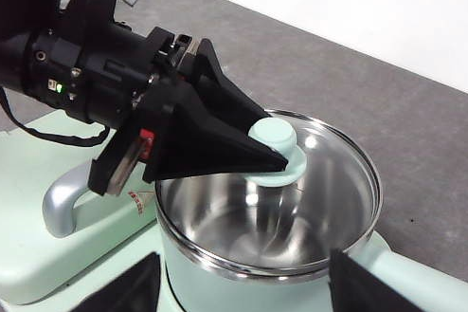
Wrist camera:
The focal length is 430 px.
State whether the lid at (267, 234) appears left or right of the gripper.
right
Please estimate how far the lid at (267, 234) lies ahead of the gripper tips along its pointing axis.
19.3cm
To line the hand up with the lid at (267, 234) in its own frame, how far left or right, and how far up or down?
right: 1.8cm, down: 10.5cm
